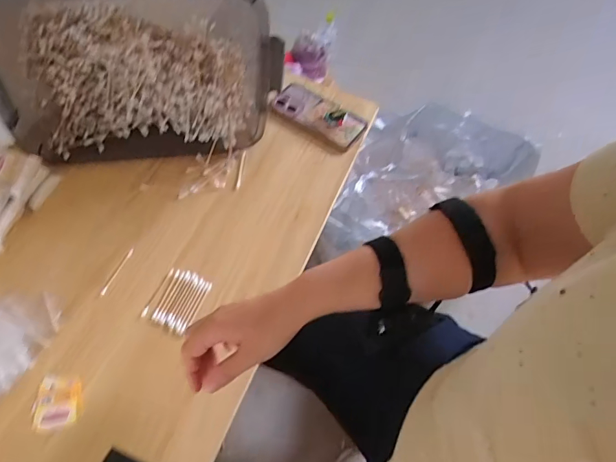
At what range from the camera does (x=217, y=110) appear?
65.2 centimetres

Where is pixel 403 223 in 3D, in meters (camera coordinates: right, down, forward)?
(0.266, -0.021, 1.246)

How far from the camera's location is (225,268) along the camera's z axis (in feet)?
2.03

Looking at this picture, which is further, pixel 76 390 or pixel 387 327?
pixel 76 390

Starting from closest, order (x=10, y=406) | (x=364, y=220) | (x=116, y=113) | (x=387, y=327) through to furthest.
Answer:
1. (x=387, y=327)
2. (x=10, y=406)
3. (x=116, y=113)
4. (x=364, y=220)

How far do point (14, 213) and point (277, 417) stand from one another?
0.64m

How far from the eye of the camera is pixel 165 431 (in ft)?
1.53

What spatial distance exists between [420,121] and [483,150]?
8.26 inches

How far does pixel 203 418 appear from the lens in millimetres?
465

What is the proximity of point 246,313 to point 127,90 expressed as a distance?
434 mm

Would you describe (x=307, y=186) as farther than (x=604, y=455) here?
Yes

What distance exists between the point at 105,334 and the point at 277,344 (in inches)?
9.59

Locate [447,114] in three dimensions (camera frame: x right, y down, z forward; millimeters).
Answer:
(398, -337, 1285)

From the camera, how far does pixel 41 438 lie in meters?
0.45

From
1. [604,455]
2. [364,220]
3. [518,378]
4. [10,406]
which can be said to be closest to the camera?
[604,455]

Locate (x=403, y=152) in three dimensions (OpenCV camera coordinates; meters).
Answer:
(0.278, -0.232, 1.304)

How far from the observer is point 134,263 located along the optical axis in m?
0.58

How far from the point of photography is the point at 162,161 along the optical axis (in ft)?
2.18

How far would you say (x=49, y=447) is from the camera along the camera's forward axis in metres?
0.44

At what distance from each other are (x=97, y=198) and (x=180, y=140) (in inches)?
6.28

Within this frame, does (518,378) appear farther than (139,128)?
No

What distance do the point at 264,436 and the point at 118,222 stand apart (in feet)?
1.85

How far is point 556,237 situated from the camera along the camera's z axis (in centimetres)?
35.0
